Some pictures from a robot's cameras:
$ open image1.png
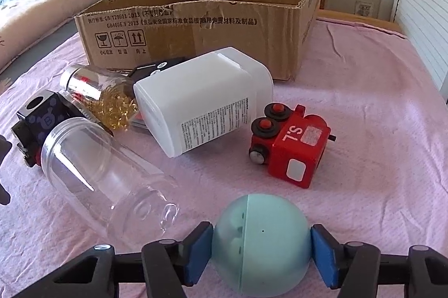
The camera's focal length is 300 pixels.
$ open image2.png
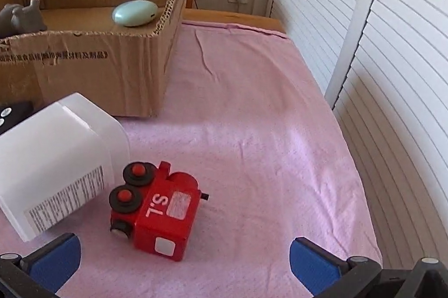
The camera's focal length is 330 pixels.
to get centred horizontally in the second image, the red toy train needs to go right.
